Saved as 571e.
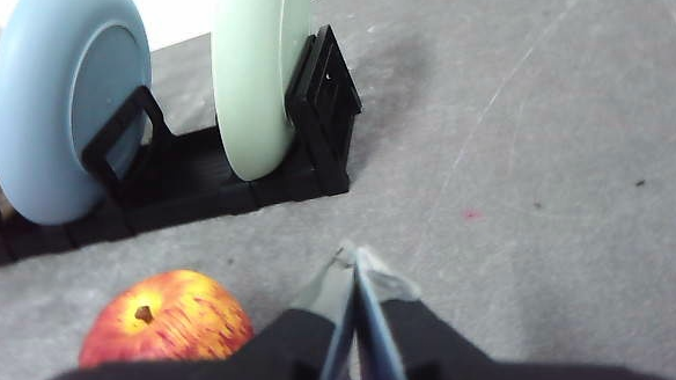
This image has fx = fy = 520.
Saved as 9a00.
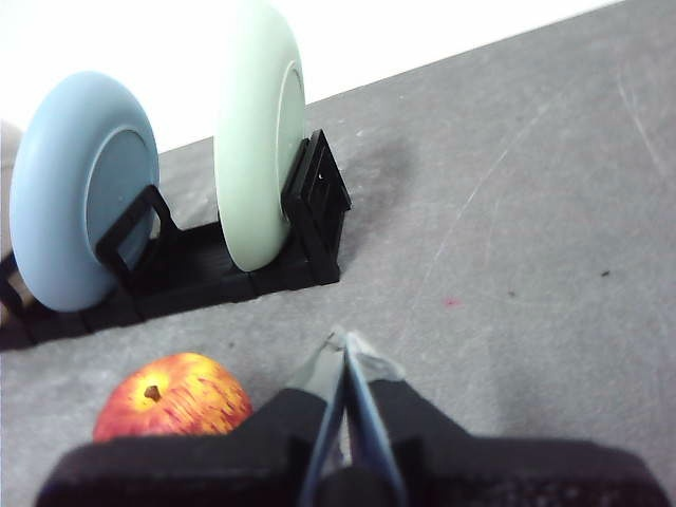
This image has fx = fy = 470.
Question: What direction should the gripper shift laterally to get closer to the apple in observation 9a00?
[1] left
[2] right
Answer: 1

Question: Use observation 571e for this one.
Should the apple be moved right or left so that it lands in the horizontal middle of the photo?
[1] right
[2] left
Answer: 1

